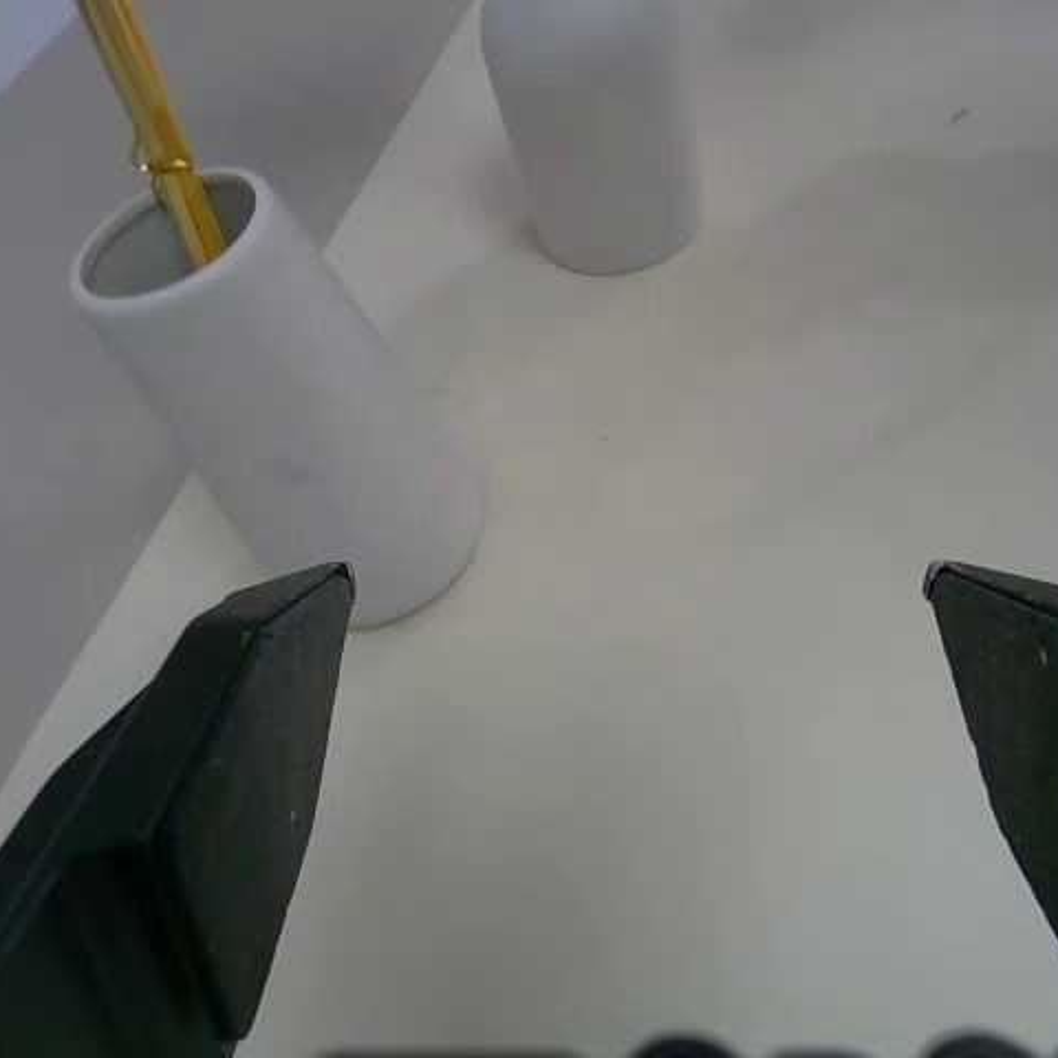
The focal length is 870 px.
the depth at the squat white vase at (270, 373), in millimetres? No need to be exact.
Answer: 230 mm.
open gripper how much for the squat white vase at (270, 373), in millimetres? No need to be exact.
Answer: 65 mm.
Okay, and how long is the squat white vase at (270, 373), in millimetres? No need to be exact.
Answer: 151 mm.
